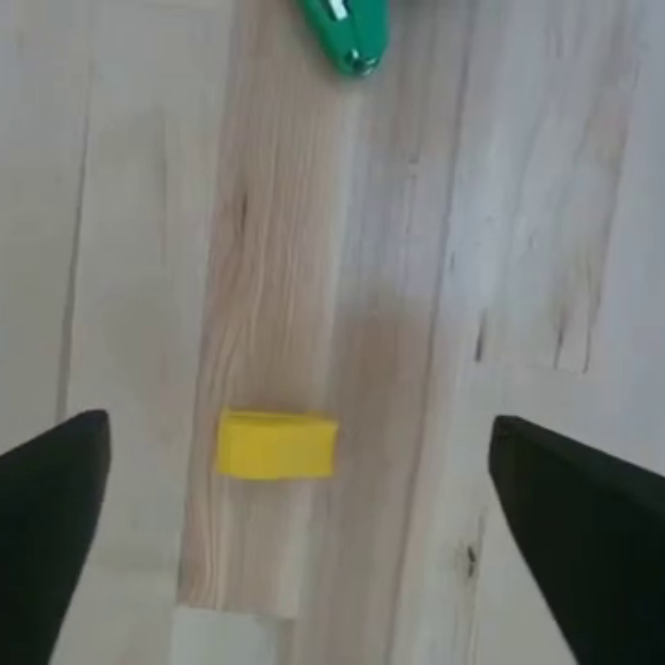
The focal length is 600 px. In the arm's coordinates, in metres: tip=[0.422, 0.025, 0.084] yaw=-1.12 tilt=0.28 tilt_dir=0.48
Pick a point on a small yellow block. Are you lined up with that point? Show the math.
Small yellow block: pixel (278, 444)
Going straight down, the gripper lands at: (280, 368)
Error right in the image ≈ -0.002 m
Error up in the image ≈ -0.021 m
Image right, in the arm's axes = (cos(yaw), sin(yaw)) = (cos(-1.12), sin(-1.12)) = (0.436, -0.900)
Image up, in the arm's axes = (-sin(yaw), cos(yaw)) = (0.900, 0.436)
Move = error right × image right + error up × image up = -0.002 × (0.436, -0.900) + (-0.021) × (0.900, 0.436) = (-0.020, -0.007) m
New position = tip + move = (0.422, 0.025) + (-0.020, -0.007) = (0.402, 0.018) m
Length of the move = √((-0.020)² + (-0.007)²) = 0.021 m
Lined up (within 0.02 m)? 0.021 ≥ 0.02, so no
